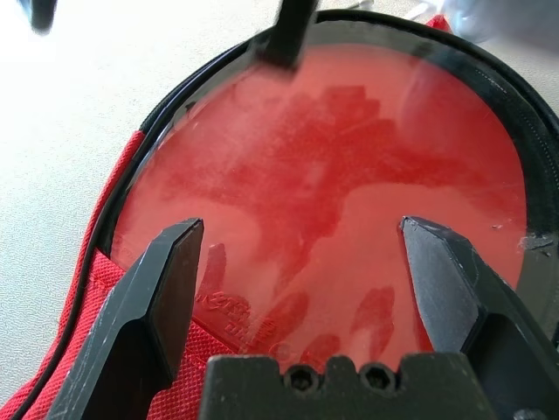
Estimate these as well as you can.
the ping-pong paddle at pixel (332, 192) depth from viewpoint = 0.144 m
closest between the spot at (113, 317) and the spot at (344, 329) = the spot at (113, 317)
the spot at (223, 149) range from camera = 0.150 m
